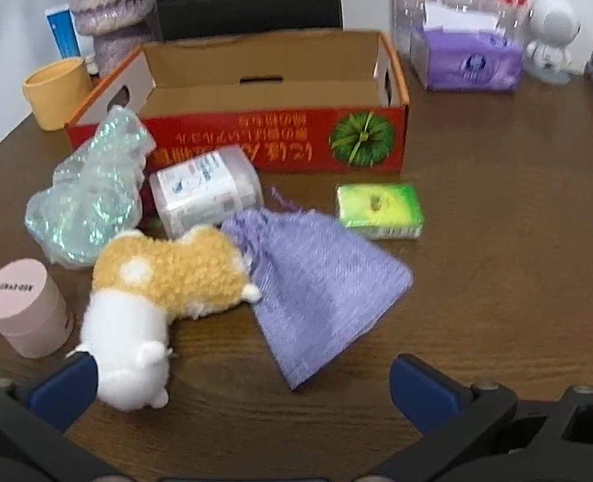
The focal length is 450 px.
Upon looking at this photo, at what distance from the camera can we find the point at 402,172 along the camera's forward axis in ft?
1.36

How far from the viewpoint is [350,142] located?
38.9cm

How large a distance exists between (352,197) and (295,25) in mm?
320

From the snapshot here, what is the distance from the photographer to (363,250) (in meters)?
0.27

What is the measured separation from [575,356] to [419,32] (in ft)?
1.48

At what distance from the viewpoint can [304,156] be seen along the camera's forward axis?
0.41 metres

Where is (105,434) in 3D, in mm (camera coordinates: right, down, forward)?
(-114, 119, 237)

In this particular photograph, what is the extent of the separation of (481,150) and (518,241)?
139 millimetres

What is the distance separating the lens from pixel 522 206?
37.1 cm

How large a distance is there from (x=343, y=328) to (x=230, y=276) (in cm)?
7.7

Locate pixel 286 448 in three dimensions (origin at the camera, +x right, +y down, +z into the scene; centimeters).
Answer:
(-0.3, 11.6, 23.2)

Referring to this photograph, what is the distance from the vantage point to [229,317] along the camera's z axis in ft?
0.99

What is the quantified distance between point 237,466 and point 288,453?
0.095 ft

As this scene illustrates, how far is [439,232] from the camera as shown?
35.2 centimetres

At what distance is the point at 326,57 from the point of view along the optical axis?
0.55 meters

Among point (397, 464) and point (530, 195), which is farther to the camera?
point (530, 195)

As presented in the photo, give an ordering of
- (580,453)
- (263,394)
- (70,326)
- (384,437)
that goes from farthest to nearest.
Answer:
(70,326), (263,394), (384,437), (580,453)

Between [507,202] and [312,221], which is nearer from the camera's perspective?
[312,221]

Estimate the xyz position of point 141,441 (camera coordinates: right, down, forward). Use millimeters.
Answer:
(-89, 119, 235)

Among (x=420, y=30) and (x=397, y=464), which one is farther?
(x=420, y=30)

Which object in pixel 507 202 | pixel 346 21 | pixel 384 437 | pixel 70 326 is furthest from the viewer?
pixel 346 21

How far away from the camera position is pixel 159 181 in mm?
355

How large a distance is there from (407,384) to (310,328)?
0.489ft
